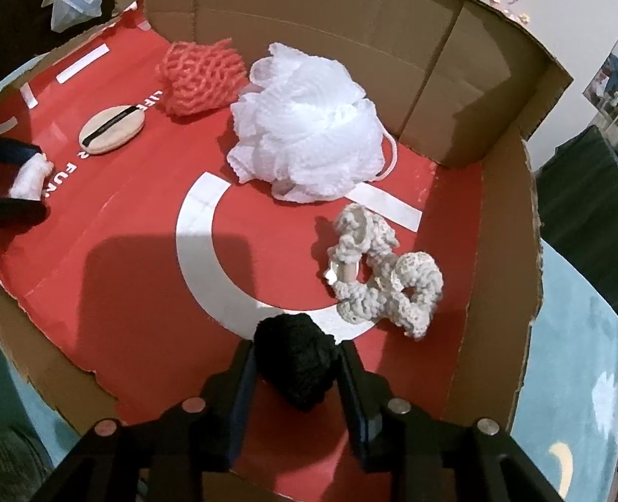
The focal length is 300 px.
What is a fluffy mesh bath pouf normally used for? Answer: Washing the body
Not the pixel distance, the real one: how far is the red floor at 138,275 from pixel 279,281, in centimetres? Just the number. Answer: 7.4
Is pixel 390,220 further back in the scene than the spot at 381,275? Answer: Yes.
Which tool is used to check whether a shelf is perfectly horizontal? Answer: A spirit level is used to check that a shelf is horizontal.
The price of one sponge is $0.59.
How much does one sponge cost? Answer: One sponge costs $0.59.
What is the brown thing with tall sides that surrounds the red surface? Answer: It is an open cardboard box.
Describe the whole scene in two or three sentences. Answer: A black two-fingered gripper reaches into an open container with a red printed bottom. Several soft items in white, red, grey and black lie inside, along with a pale oval object marked by a dark stripe. Blue fabric with pale shapes is visible outside.
